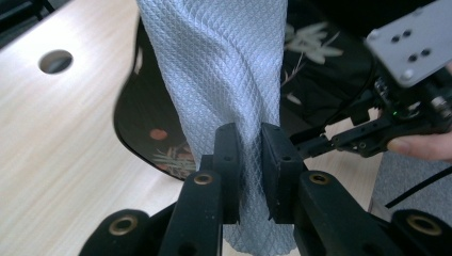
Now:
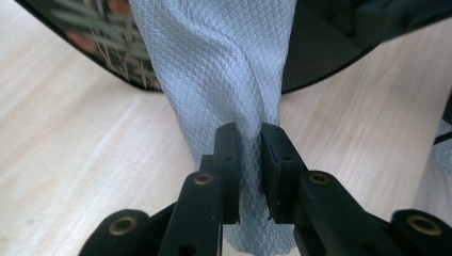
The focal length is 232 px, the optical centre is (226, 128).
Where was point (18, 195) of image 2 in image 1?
hidden
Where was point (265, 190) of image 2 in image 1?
on the gripper
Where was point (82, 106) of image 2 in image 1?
[151, 192]
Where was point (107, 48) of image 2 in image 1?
[170, 167]
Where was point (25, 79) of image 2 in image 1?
[121, 178]
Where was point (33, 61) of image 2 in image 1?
[125, 168]
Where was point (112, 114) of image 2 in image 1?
[167, 196]
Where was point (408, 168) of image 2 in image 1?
hidden
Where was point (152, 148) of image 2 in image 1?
hidden
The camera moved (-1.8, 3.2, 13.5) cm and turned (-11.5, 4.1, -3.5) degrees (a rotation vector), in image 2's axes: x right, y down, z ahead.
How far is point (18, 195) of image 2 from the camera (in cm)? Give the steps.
Match in image 1: hidden, so can't triangulate
Estimated depth ≈ 14.9 cm
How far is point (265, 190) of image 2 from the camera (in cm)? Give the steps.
Match in image 1: it moves with the camera, so can't triangulate
Estimated depth ≈ 9.1 cm
